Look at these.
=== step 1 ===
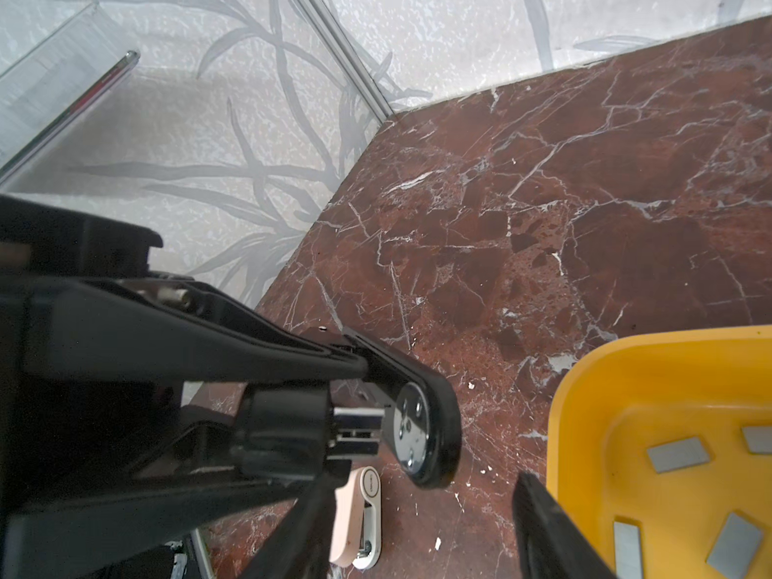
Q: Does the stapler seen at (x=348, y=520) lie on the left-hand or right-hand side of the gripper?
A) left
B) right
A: A
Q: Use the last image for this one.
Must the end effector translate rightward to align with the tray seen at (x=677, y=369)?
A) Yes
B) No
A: A
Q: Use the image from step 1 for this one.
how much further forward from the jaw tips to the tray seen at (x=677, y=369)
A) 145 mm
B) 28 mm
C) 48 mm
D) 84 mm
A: D
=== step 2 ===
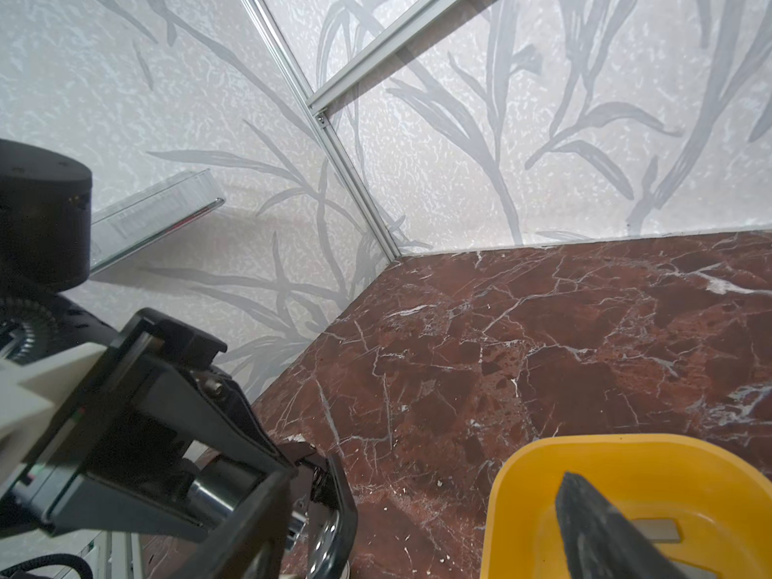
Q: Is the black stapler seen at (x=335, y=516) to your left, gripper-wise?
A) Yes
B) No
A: A
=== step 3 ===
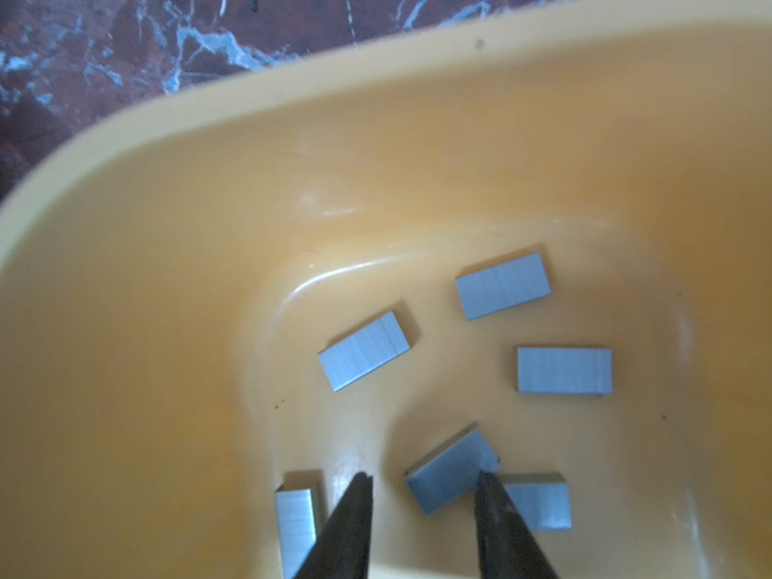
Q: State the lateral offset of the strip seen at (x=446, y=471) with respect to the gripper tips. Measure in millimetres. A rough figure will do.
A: 9 mm right
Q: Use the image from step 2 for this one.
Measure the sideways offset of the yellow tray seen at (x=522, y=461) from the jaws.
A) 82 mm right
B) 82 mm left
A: A
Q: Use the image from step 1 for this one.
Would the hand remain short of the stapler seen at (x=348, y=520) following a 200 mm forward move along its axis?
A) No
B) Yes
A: A
